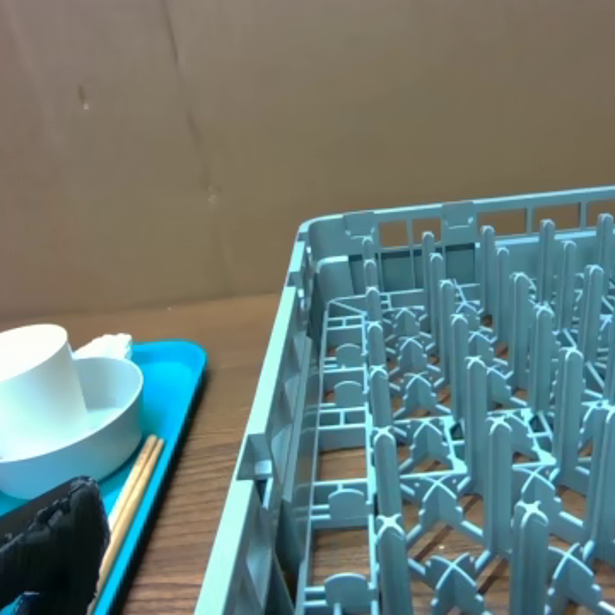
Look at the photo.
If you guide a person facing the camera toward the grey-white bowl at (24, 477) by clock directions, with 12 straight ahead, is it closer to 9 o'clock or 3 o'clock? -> 3 o'clock
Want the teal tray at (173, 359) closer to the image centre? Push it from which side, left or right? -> left
